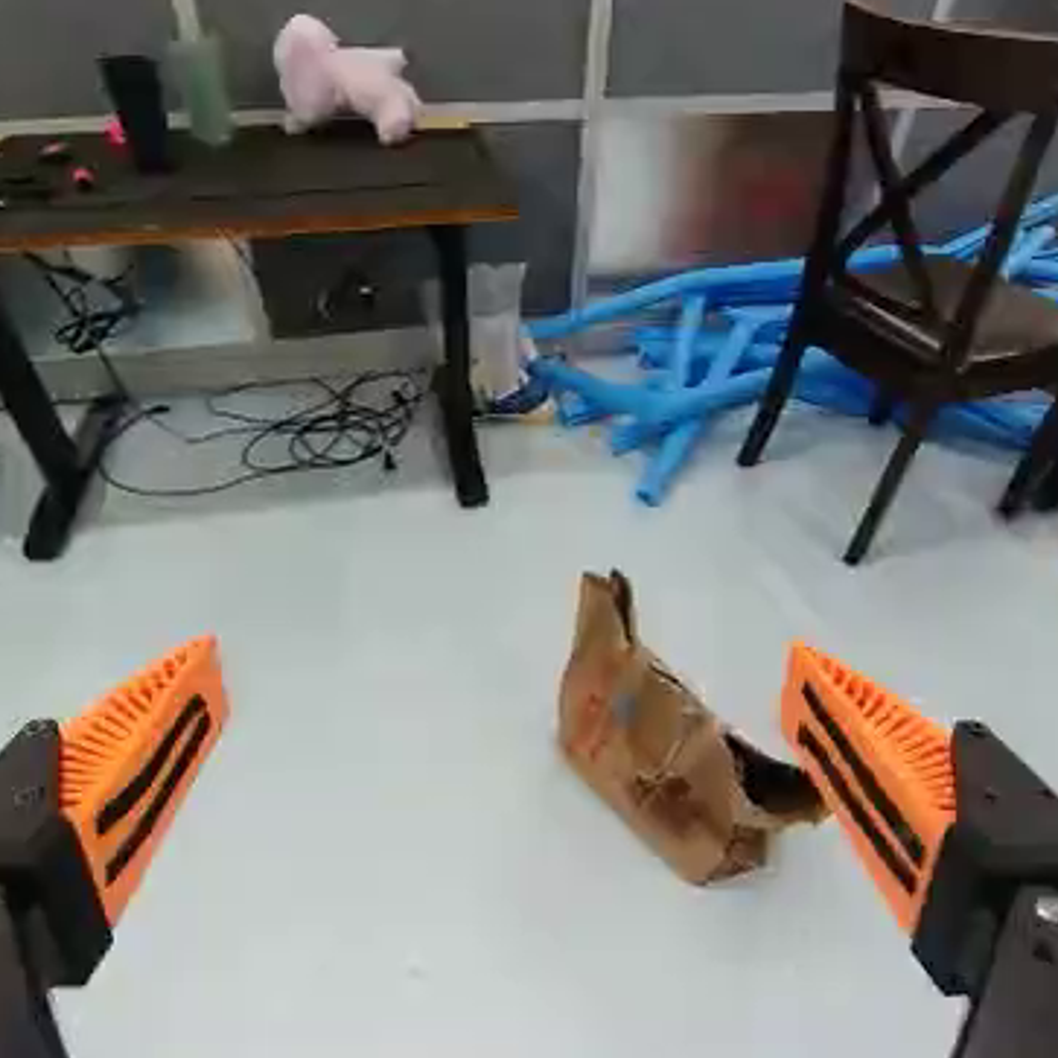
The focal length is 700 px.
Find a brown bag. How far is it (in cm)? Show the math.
Position in the image: (706, 802)
Edge pixels: (575, 647), (766, 855)
Span in the image = sqrt((766 - 575)^2 + (855 - 647)^2) = 282 px
Physical span: about 36.6 cm
Distance = focal length * physical span / span in the image = 700 * 36.6 / 282 = 90.9 cm
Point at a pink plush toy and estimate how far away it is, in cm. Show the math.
Position in the image: (324, 77)
Edge pixels: (277, 71), (413, 88)
Span in the image = sqrt((413 - 277)^2 + (88 - 71)^2) = 137 px
Physical span: about 26.8 cm
Distance = focal length * physical span / span in the image = 700 * 26.8 / 137 = 136.9 cm
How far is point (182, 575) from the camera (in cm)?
139.1
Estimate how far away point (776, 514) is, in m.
1.53
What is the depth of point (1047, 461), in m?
1.44
